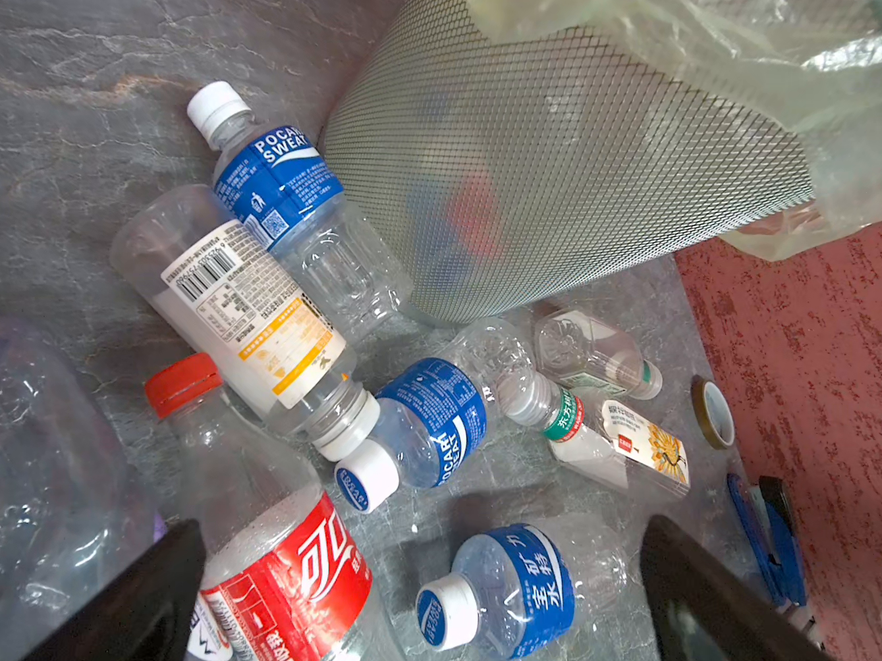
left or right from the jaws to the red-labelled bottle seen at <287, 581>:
Left.
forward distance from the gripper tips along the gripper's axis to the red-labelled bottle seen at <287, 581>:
0.050 m.
